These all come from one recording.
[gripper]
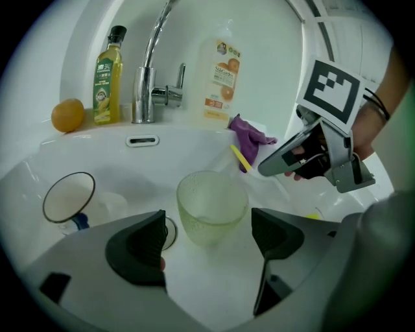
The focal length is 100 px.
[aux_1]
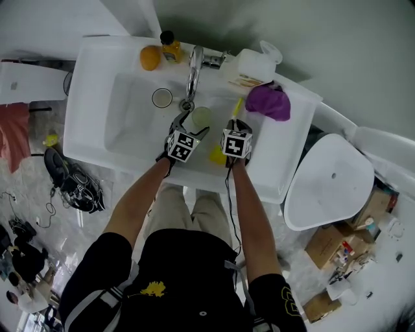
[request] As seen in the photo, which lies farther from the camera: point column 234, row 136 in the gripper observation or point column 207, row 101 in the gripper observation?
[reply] Point column 234, row 136 in the gripper observation is the farther one.
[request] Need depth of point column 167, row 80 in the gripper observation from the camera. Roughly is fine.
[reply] 18 cm from the camera.
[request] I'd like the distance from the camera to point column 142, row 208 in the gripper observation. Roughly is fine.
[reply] Close to 15 cm.
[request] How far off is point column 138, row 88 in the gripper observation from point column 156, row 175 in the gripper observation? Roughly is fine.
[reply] Straight line: 17 cm.
